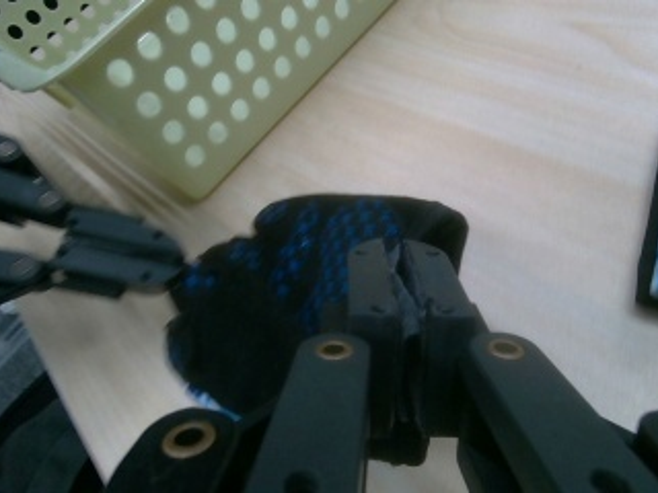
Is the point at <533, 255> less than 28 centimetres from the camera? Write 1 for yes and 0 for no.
1
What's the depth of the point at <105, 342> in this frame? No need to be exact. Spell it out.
twenty centimetres
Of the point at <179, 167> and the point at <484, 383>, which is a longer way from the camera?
the point at <179, 167>
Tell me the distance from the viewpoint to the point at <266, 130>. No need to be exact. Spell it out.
twenty-three centimetres
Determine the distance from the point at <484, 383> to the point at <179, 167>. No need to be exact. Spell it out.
eighteen centimetres
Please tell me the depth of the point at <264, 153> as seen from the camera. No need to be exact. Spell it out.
twenty-three centimetres
